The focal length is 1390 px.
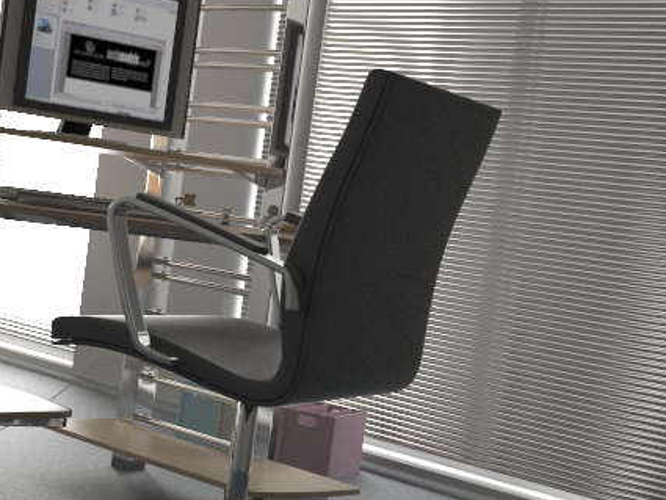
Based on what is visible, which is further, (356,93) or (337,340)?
(356,93)

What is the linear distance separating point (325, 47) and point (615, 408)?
1.64 m

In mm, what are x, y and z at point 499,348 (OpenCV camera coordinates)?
(503, 299, 4193)

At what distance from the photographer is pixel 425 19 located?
4.48 meters

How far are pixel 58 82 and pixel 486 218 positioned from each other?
147cm

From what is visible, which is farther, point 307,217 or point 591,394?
point 591,394

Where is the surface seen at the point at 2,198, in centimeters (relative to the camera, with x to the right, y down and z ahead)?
(-68, -11, 286)

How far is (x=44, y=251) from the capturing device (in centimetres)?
594

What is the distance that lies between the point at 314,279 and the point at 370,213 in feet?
0.56

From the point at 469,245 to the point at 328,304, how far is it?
195cm

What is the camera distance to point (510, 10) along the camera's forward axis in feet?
14.0

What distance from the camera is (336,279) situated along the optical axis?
7.87ft

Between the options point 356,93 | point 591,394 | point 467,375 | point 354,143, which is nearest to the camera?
point 354,143

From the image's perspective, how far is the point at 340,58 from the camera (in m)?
4.71

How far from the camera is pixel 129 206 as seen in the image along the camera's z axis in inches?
98.9

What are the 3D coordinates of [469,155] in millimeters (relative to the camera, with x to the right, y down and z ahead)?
(262, -180, 2669)

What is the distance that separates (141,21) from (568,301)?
148 cm

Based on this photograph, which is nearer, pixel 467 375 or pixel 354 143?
pixel 354 143

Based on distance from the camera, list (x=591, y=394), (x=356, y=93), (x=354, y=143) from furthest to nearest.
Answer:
1. (x=356, y=93)
2. (x=591, y=394)
3. (x=354, y=143)

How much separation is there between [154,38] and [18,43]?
0.36m

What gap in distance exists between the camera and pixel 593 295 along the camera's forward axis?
399 centimetres

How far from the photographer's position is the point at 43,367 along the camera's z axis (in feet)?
18.3

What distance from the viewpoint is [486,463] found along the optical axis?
13.8 feet
